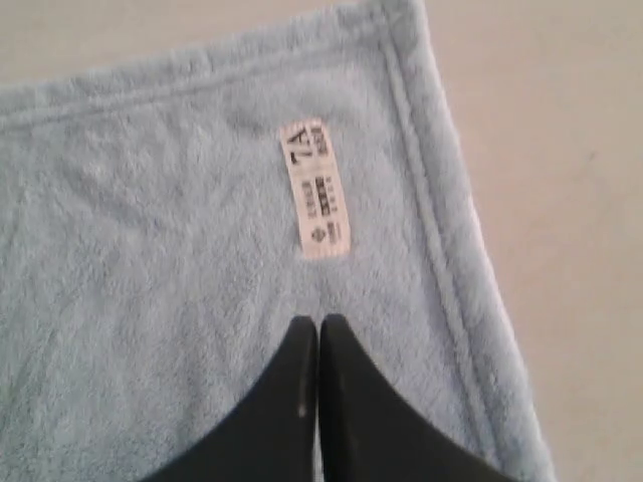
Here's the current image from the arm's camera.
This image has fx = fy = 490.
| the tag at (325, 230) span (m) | 0.061 |
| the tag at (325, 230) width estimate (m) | 0.020 |
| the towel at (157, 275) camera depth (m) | 0.200 |
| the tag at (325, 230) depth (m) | 0.200 |
